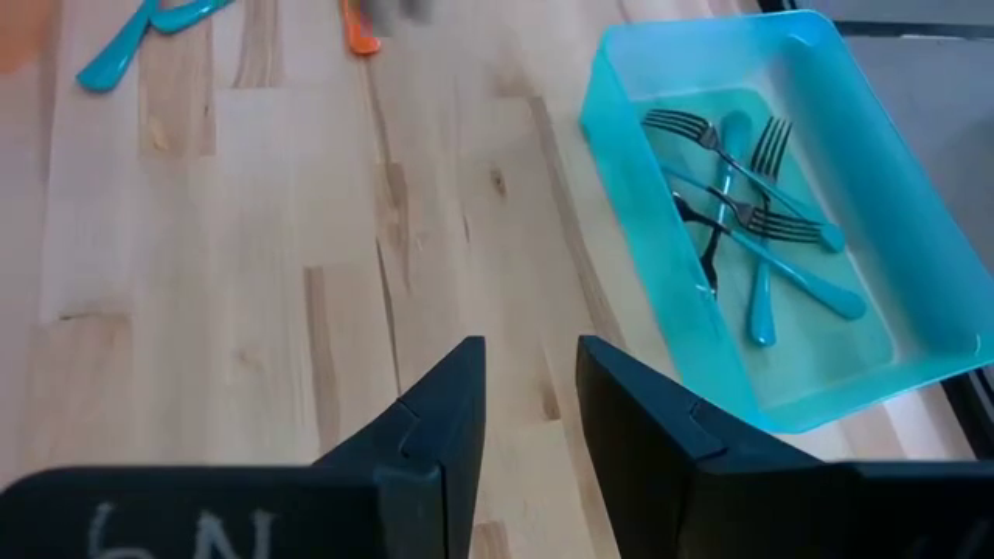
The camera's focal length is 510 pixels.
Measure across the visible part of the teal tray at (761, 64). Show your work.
True size ≈ 19.5 cm
Edge pixels: (634, 260), (910, 153)
Size in pixels = √((910 - 634)² + (260 - 153)²) = 296 px
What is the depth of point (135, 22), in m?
0.323
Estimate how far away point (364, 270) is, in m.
0.297
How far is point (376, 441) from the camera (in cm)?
6.3
